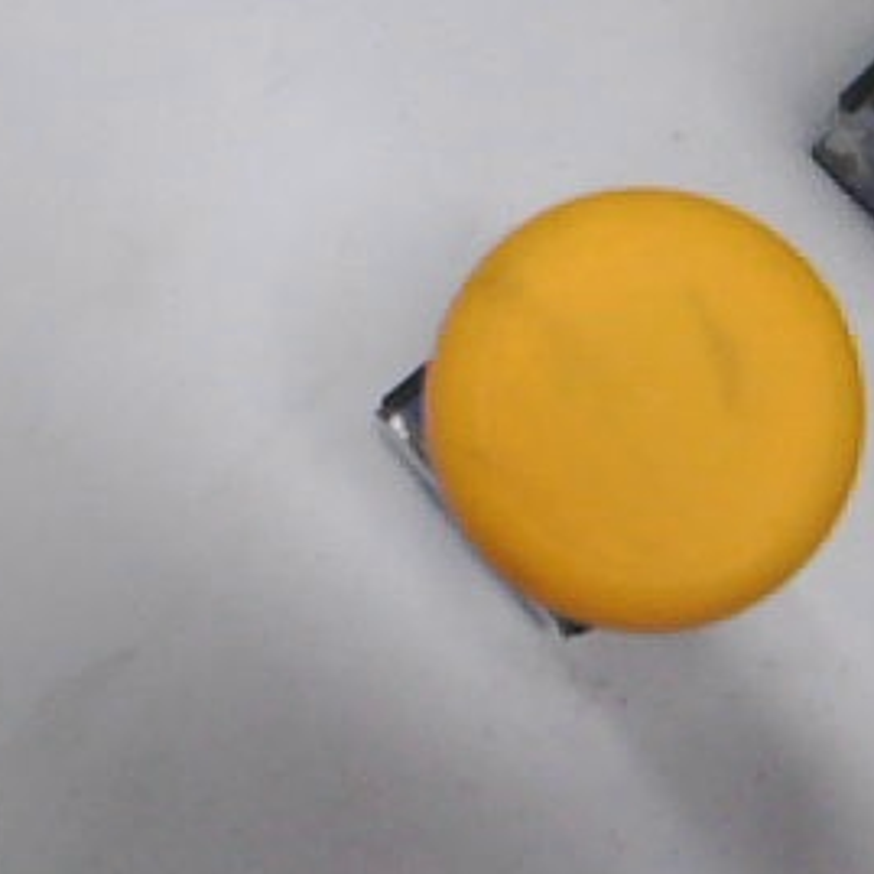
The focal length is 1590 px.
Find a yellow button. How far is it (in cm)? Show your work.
Pixel: (641, 375)
Edges: (491, 255), (799, 563)
Apparent span = √((799 − 491)² + (563 − 255)²) = 436 px
Real span ≈ 3.7 cm
Depth = focal length × real span / apparent span = 1590 × 3.7 / 436 = 13.5 cm
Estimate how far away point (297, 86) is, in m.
0.211
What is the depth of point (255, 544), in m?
0.204
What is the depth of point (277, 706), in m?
0.202
